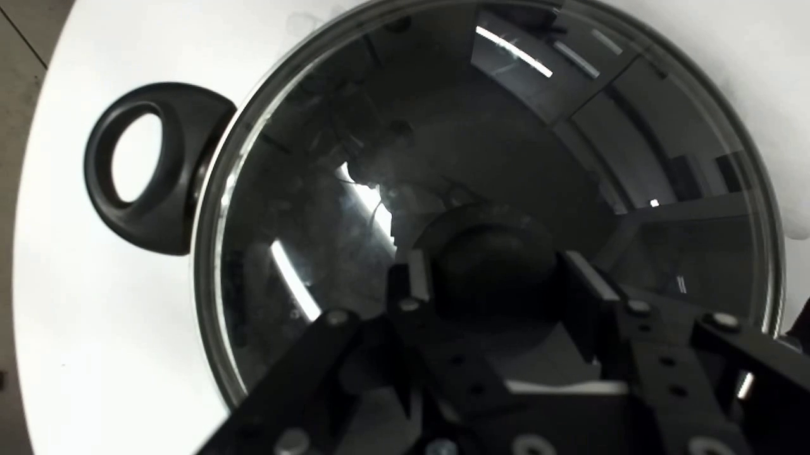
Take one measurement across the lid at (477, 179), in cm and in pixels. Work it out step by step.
Real size ≈ 24.2 cm
Edges: (198, 218), (751, 142)
Apparent size = √((751 - 198)² + (218 - 142)²) = 558 px
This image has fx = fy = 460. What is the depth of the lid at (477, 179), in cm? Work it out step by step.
Depth = focal length · real size / apparent size = 460 · 24.2 / 558 = 19.9 cm
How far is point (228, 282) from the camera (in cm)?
21.1
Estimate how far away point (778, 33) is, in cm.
28.8
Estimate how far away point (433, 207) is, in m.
0.206
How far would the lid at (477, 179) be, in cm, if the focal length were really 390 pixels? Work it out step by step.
Depth = focal length · real size / apparent size = 390 · 24.2 / 558 = 16.9 cm
